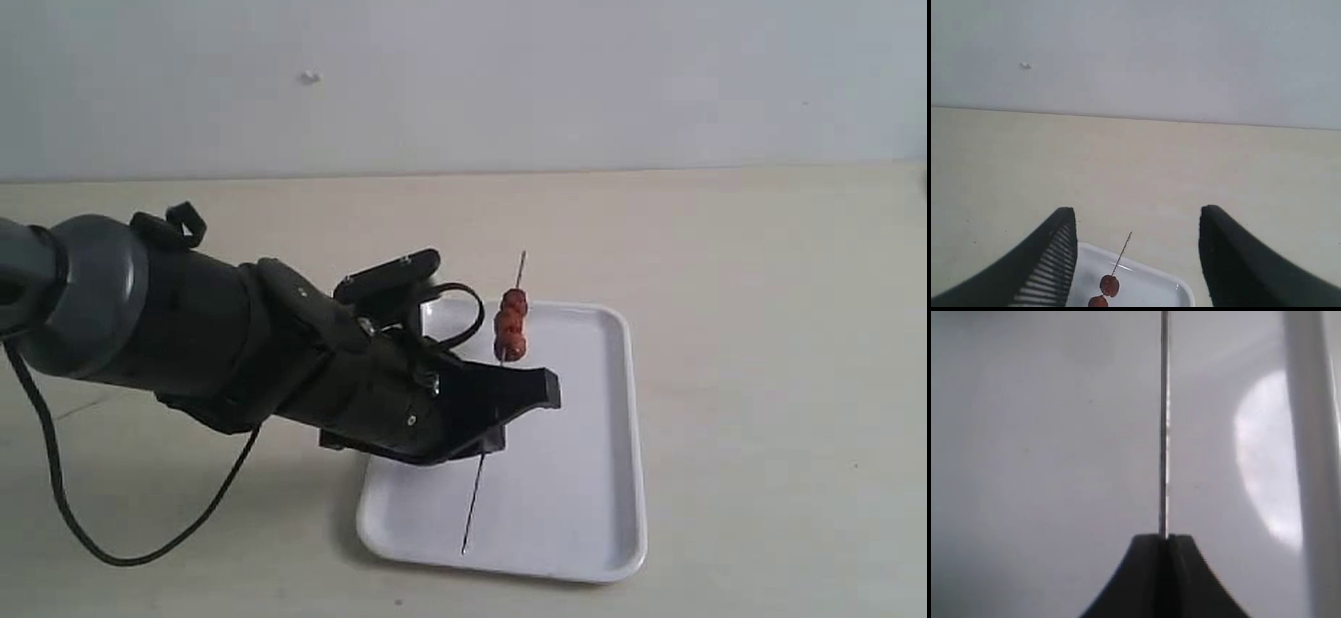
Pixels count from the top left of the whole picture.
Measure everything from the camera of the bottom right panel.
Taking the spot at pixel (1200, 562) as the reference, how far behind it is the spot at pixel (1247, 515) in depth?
0.075 meters
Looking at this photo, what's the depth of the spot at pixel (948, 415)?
0.134 meters
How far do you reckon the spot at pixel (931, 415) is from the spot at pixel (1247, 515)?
0.115 meters
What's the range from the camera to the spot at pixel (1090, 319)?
0.155 meters
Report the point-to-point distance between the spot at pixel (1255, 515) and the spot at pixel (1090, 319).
0.096 meters
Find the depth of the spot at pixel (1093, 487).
0.151 meters
